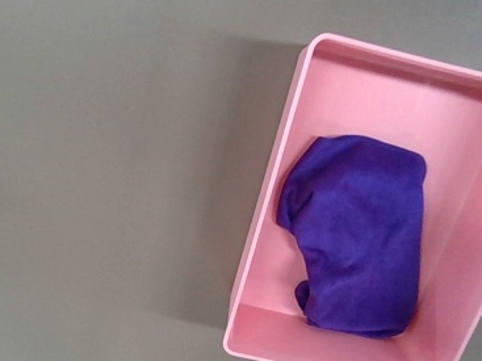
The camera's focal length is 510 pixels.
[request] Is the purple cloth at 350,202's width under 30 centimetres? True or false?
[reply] true
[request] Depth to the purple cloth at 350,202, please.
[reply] approx. 53.4 centimetres
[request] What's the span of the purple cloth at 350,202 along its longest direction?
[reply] approx. 22.6 centimetres
